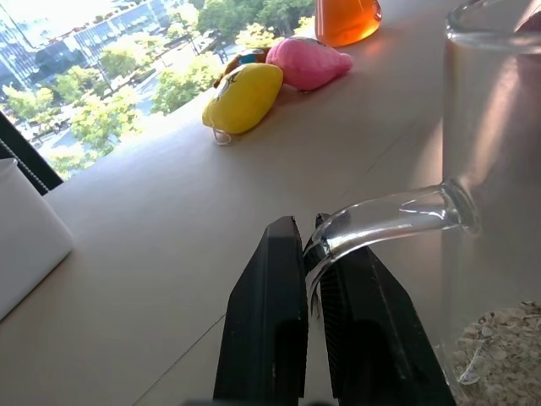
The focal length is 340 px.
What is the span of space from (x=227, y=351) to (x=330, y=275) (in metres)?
0.03

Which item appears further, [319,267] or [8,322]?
[8,322]

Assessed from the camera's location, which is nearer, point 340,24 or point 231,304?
point 231,304

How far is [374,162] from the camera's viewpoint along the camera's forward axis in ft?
0.79

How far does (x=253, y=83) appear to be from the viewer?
14.06 inches

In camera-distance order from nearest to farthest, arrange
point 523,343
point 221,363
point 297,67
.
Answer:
point 221,363 → point 523,343 → point 297,67

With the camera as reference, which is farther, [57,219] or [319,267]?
[57,219]

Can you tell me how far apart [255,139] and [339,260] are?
0.951ft

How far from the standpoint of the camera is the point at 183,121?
1.555ft

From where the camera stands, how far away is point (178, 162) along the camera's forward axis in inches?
14.71

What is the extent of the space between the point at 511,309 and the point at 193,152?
32.3 cm

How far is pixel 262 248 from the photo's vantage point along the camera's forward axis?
77 millimetres

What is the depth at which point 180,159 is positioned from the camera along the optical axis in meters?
0.38

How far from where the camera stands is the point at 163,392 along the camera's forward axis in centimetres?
15.9

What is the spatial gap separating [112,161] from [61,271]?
214mm

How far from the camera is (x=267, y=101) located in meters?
0.37

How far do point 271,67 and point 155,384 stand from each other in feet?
1.04

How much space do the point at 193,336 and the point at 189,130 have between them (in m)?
0.31

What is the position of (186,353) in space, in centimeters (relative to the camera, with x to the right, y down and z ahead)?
(-4.7, 7.9, 17.3)

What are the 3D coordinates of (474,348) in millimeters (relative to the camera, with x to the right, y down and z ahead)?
(74, 56, 127)

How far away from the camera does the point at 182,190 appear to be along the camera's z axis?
1.058ft

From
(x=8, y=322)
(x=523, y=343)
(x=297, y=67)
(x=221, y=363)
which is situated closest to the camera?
(x=221, y=363)

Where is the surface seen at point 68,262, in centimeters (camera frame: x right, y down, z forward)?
(-18.4, 5.5, 29.4)
